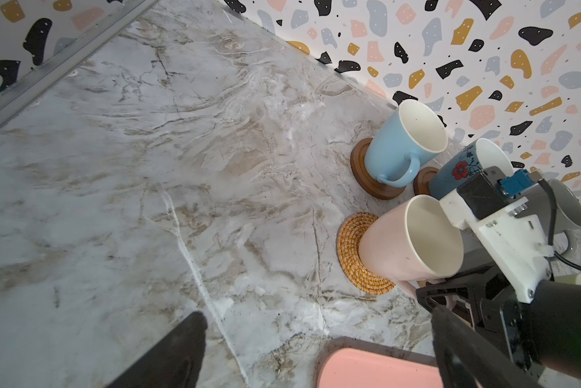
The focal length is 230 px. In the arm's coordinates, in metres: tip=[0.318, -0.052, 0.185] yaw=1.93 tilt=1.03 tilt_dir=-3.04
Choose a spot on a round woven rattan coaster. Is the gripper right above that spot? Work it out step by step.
Round woven rattan coaster: at (351, 262)
Where the gripper would land: (250, 326)
Offset right in the image ≈ 0.119 m
Offset up in the image ≈ 0.070 m
Image right, in the arm's axes = (cos(yaw), sin(yaw)) = (cos(1.93), sin(1.93)) = (-0.352, 0.936)
Image up, in the arm's axes = (-sin(yaw), cos(yaw)) = (-0.936, -0.352)
Move = offset right × image right + offset up × image up = 0.119 × (-0.352, 0.936) + 0.070 × (-0.936, -0.352) = (-0.107, 0.087) m
Target = tip + move = (0.318, -0.052) + (-0.107, 0.087) = (0.211, 0.035) m
Distance to move = √((-0.107)² + 0.087²) = 0.138 m
Lined up (within 0.02 m)? 0.138 ≥ 0.02, so no
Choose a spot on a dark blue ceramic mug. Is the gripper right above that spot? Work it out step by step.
Dark blue ceramic mug: at (451, 176)
Where the gripper would land: (250, 326)
Offset right in the image ≈ 0.275 m
Offset up in the image ≈ 0.194 m
Image right, in the arm's axes = (cos(yaw), sin(yaw)) = (cos(1.93), sin(1.93)) = (-0.352, 0.936)
Image up, in the arm's axes = (-sin(yaw), cos(yaw)) = (-0.936, -0.352)
Move = offset right × image right + offset up × image up = 0.275 × (-0.352, 0.936) + 0.194 × (-0.936, -0.352) = (-0.278, 0.189) m
Target = tip + move = (0.318, -0.052) + (-0.278, 0.189) = (0.040, 0.137) m
Distance to move = √((-0.278)² + 0.189²) = 0.336 m
Lined up (within 0.02 m)? 0.336 ≥ 0.02, so no
